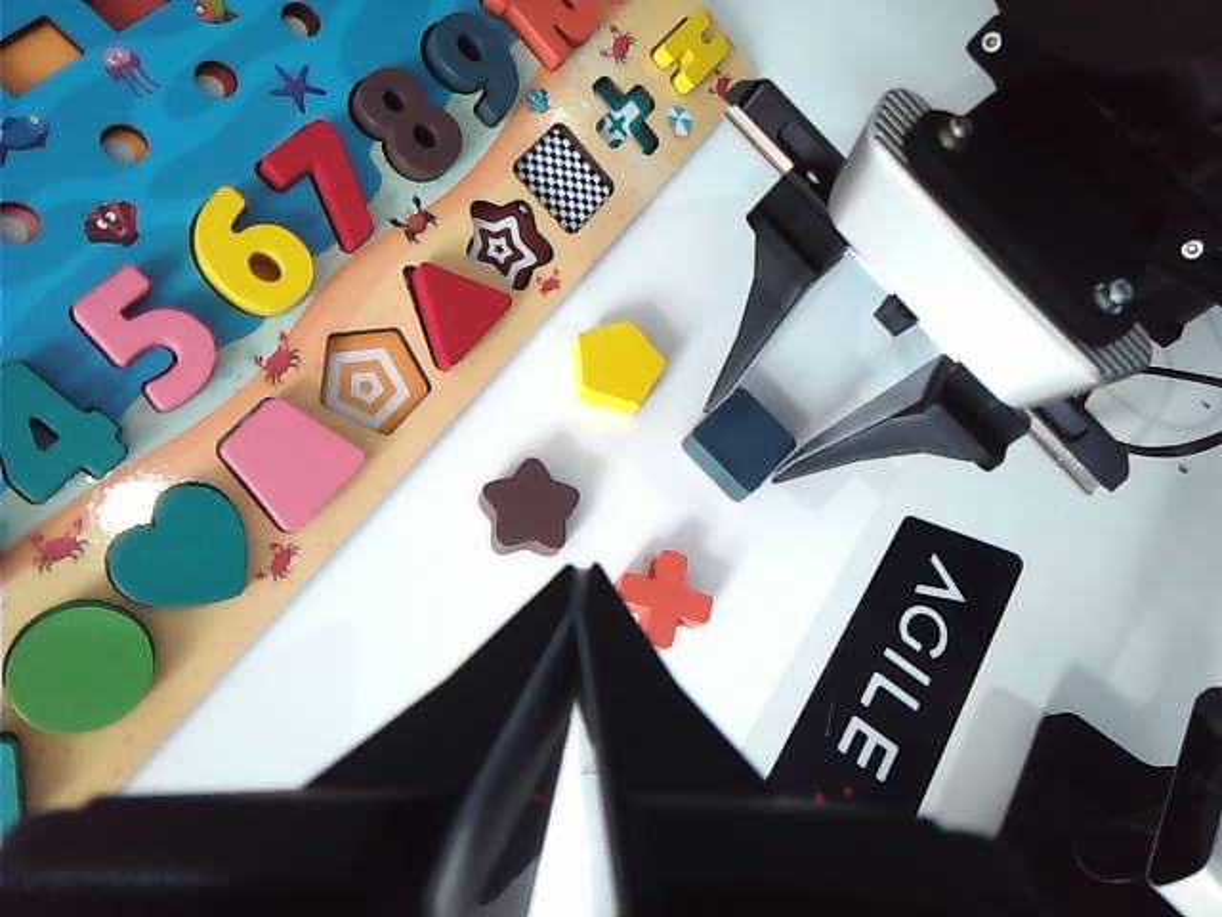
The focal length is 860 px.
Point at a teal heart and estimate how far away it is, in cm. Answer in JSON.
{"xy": [180, 543], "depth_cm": 24.9}
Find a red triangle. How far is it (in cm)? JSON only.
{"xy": [455, 312], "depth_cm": 29.6}
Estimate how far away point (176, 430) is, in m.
0.256
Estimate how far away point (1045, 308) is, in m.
0.167
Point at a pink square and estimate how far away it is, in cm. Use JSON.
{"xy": [293, 461], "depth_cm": 26.5}
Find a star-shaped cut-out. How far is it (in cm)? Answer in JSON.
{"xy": [508, 241], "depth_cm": 32.1}
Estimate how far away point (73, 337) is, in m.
0.244
